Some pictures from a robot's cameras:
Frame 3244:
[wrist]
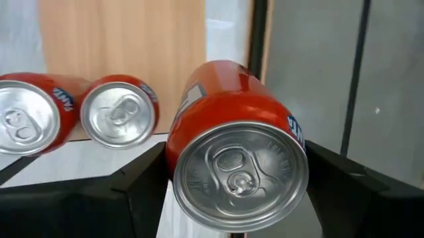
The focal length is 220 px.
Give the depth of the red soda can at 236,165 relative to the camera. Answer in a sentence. In this image, the depth of the red soda can at 236,165 is roughly 0.088 m.
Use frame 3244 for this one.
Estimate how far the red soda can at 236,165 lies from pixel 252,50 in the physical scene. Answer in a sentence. In the real scene, pixel 252,50 and the red soda can at 236,165 are separated by 0.311 m, point to point.
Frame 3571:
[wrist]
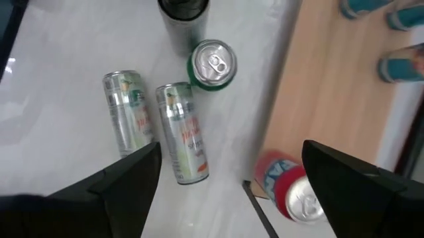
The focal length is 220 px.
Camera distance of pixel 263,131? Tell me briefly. The distance between the lens and pixel 263,131 is 0.391 m.
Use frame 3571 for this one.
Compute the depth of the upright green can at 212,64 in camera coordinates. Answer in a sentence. The upright green can at 212,64 appears at a camera distance of 0.253 m.
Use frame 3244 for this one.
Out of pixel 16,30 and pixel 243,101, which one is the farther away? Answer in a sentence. When pixel 16,30 and pixel 243,101 are compared by camera distance, the farther is pixel 16,30.
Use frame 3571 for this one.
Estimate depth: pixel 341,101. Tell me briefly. The range from the camera to pixel 341,101 is 0.351 m.
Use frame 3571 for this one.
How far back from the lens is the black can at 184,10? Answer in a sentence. The distance from the camera to the black can at 184,10 is 0.220 m.
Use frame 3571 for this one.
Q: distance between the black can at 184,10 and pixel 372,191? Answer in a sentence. The distance of the black can at 184,10 from pixel 372,191 is about 0.220 m.
